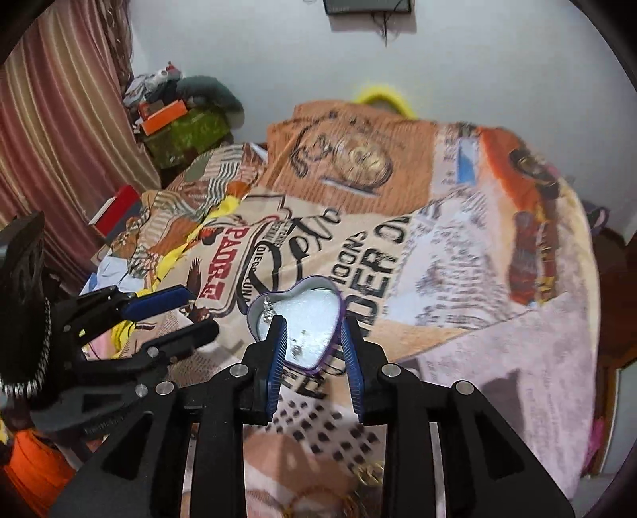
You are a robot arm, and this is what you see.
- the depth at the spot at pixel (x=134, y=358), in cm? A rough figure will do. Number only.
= 10
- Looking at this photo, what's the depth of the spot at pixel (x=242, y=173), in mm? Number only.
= 870
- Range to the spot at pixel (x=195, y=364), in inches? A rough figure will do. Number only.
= 10
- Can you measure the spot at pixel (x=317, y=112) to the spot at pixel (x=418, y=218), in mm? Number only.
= 378
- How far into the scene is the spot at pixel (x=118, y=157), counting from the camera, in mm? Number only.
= 1165
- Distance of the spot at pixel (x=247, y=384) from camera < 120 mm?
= Yes.
